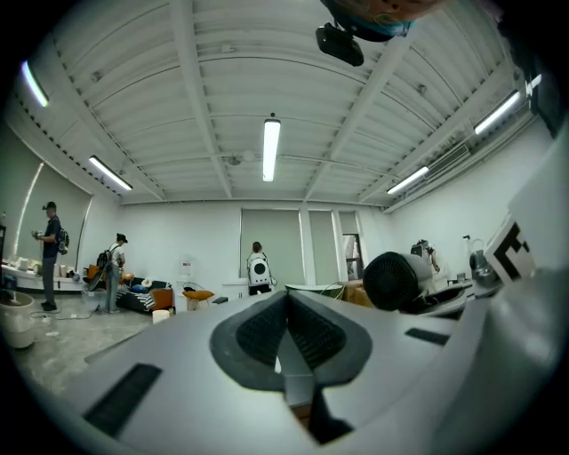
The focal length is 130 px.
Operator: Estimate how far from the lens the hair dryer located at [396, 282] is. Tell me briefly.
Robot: The depth is 0.12 m.
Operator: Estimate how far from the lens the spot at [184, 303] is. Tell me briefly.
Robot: The depth is 2.02 m.
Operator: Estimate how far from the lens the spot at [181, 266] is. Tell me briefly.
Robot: The depth is 2.34 m.
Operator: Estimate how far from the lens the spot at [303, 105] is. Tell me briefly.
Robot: The depth is 1.28 m.
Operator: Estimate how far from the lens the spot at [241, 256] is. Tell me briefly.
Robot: The depth is 2.95 m.
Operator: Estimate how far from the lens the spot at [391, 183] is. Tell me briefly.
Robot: The depth is 2.81 m.
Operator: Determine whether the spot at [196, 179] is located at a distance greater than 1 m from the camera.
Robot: yes
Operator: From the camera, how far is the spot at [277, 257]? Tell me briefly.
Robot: Roughly 3.09 m from the viewpoint.
